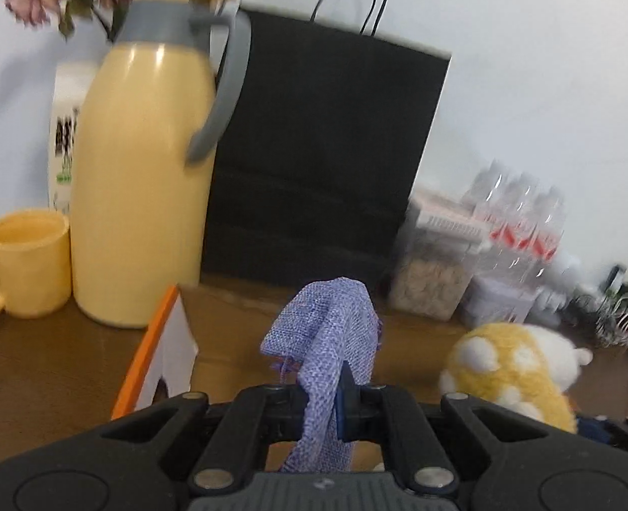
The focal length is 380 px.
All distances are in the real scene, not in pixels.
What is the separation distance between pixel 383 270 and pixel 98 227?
1.096ft

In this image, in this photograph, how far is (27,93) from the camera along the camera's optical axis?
1.478 feet

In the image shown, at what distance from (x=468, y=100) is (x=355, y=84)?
0.220 meters

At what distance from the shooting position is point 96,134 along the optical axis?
0.847 feet

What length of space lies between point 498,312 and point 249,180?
38.1cm

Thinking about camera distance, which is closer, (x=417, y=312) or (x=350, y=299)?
(x=350, y=299)

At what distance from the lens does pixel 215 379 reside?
0.962 feet

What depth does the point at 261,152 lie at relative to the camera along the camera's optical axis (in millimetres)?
423

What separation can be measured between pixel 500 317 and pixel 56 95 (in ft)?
2.064

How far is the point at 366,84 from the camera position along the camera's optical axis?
1.292ft

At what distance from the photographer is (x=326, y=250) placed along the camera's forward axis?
460 millimetres

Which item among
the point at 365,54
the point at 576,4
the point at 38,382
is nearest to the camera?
the point at 38,382

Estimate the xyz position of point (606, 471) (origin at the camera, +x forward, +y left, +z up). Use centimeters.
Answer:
(4.6, -5.5, -4.0)

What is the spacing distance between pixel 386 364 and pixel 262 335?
0.396 feet

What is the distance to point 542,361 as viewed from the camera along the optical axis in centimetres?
18.4

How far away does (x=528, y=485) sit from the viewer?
0.161ft

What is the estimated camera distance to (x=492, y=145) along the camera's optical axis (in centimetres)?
53.1

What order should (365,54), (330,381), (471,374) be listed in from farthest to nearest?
(365,54)
(471,374)
(330,381)

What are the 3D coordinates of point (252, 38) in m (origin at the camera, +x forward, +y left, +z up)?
(0.375, 0.071, 0.248)

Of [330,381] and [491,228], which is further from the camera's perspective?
[491,228]

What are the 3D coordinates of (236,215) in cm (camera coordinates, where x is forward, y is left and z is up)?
(44.3, 9.3, 4.9)

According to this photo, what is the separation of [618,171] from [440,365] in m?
0.585

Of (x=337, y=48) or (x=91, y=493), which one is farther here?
(x=337, y=48)
